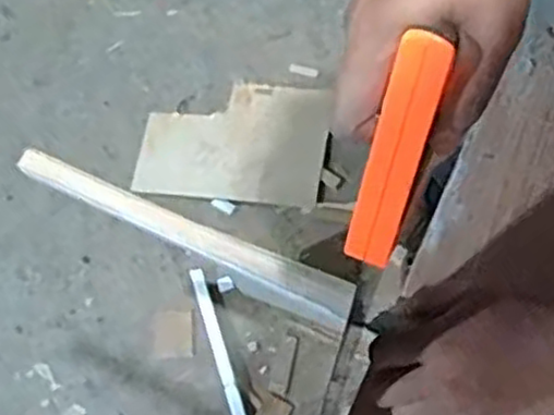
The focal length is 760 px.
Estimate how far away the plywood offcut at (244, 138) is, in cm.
138.6
